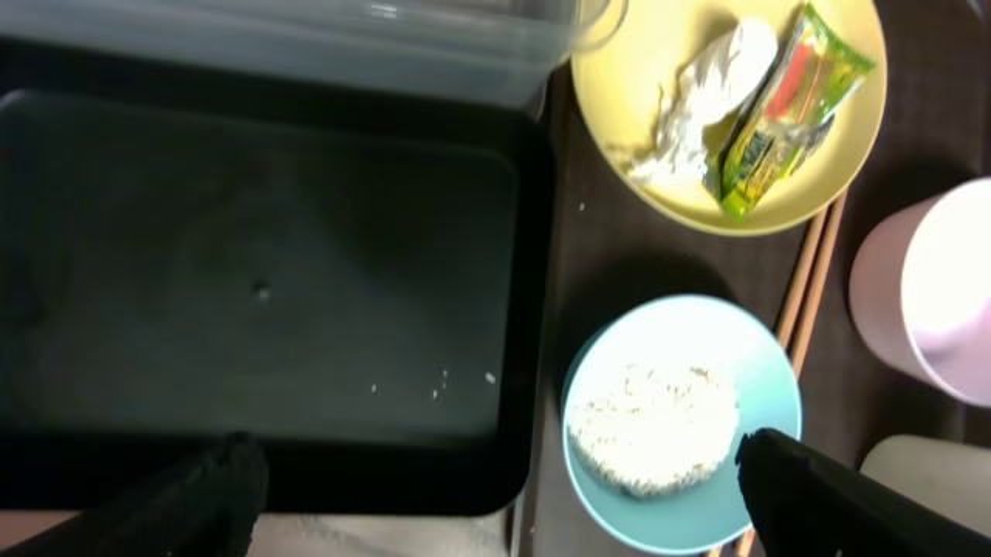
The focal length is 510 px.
(1) Would a person carrying the light blue round bowl at (683,330) over to the shallow black rectangular tray at (276,234) have to move it toward the right or the left side of the photo?
Solution: Left
(2) In image coordinates, must the shallow black rectangular tray at (276,234) move up or down to reach the light blue round bowl at (683,330)?
Solution: Down
